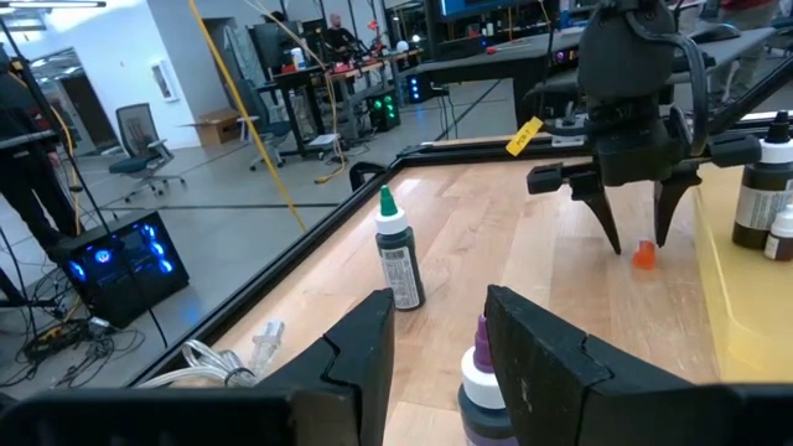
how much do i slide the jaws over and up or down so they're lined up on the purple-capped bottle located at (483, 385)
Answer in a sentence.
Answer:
I'd say 3.3 centimetres to the right and 9.3 centimetres down.
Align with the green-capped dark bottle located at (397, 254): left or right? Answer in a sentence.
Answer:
It's left for the green-capped dark bottle located at (397, 254).
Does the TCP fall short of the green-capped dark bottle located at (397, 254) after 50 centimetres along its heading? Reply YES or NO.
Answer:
NO
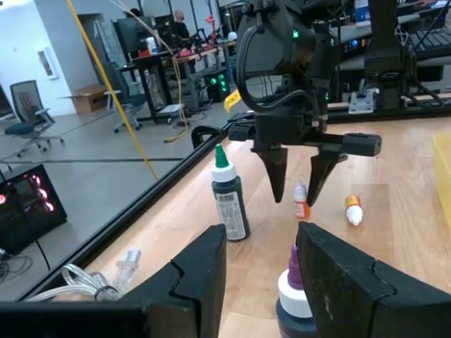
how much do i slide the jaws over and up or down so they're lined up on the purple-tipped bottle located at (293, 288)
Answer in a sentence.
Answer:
I'd say 3.3 centimetres to the right and 9.0 centimetres down.
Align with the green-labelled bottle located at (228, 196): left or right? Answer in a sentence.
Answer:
It's left for the green-labelled bottle located at (228, 196).
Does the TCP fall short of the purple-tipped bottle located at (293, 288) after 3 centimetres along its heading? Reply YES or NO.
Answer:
YES
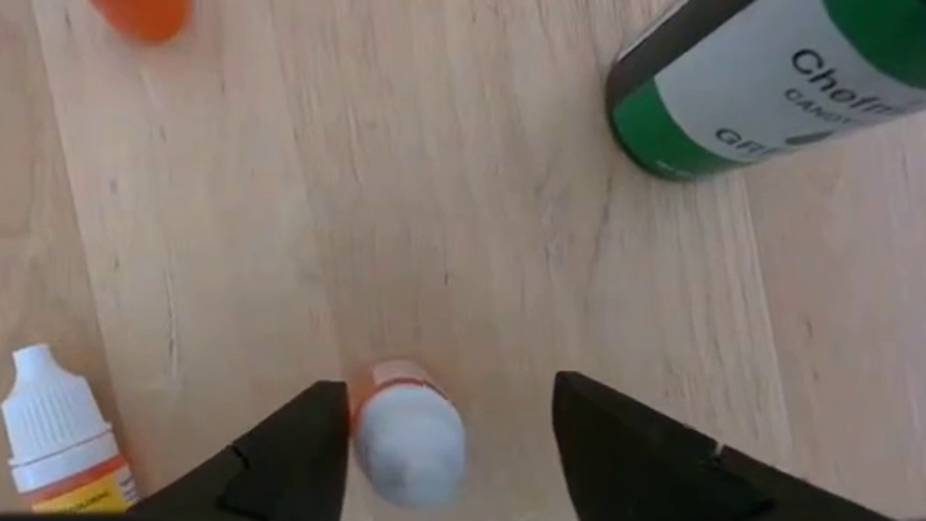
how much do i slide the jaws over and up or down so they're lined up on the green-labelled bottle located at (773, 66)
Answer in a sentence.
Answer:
I'd say 4.1 centimetres to the right and 5.7 centimetres up.
